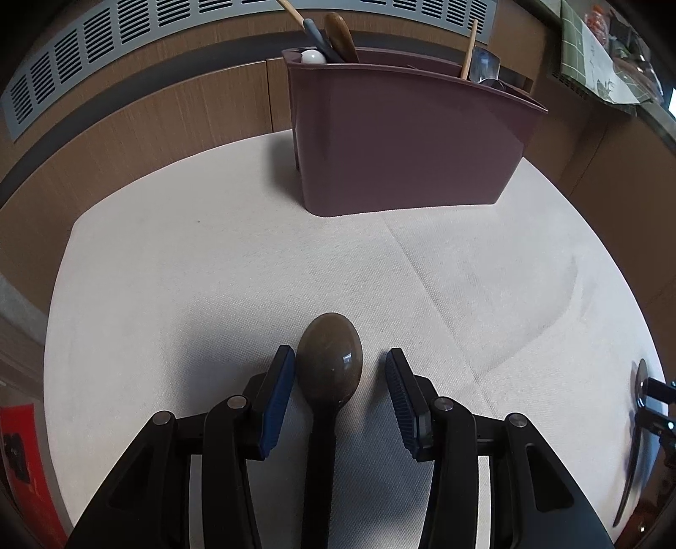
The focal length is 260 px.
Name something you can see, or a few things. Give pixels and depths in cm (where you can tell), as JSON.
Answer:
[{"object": "white tablecloth", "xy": [211, 275], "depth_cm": 14.7}, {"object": "maroon utensil caddy", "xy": [405, 139], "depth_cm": 13.1}, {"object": "vent grille", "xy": [126, 38]}, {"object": "brown spoon", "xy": [330, 372], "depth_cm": 11.3}]

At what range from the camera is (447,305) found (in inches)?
5.64

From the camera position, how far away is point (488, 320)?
0.14m

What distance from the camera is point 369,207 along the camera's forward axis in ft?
0.58

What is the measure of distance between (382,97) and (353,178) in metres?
0.06

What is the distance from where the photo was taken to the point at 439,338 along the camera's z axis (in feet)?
0.43

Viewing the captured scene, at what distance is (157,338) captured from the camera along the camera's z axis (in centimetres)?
12.3

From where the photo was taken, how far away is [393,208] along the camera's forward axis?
7.13 inches

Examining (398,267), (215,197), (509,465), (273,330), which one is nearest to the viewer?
(509,465)

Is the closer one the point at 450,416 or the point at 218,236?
the point at 450,416

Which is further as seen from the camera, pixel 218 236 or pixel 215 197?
pixel 215 197

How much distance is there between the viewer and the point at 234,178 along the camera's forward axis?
19.7cm

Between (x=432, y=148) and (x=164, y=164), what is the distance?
259mm

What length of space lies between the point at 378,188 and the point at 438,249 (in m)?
0.06

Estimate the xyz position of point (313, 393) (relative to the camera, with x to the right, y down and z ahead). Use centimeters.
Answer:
(-1.1, 4.9, 11.1)

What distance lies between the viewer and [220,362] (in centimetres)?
12.0

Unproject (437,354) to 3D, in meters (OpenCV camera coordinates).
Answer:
(0.052, 0.036, 0.127)

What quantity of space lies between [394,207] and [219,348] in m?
0.15
